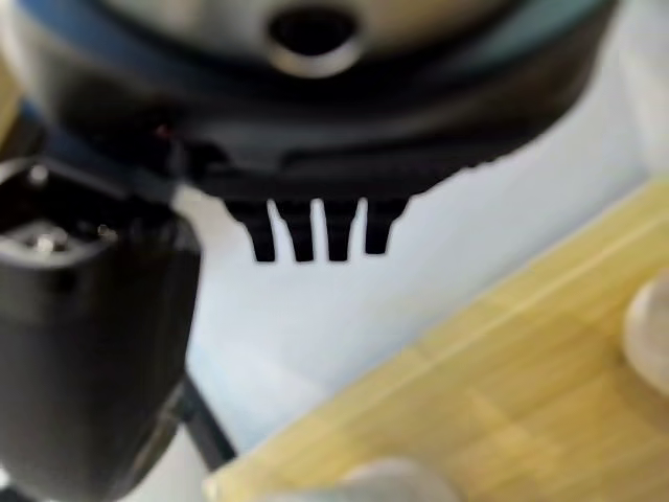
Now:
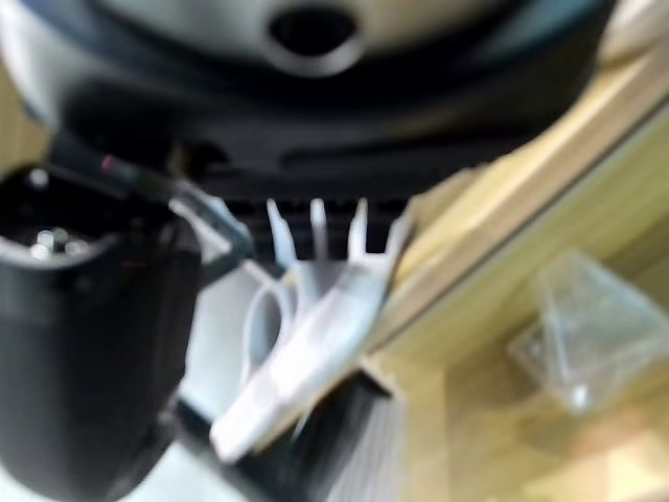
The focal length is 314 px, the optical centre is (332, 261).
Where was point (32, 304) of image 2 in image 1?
on the gripper
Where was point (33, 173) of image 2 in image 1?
on the gripper
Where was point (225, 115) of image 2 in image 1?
on the gripper
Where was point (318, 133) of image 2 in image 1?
on the gripper
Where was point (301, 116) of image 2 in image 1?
on the gripper
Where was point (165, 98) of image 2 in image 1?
on the gripper
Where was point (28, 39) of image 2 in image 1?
on the gripper
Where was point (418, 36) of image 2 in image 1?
on the gripper
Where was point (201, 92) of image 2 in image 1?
on the gripper
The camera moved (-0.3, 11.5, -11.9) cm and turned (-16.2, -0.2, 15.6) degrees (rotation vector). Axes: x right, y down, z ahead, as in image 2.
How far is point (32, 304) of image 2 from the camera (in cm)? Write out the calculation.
Same point in image 1: it moves with the camera, so can't triangulate
Estimated depth ~ 5.9 cm
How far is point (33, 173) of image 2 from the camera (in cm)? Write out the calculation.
Same point in image 1: it moves with the camera, so can't triangulate
Estimated depth ~ 6.3 cm
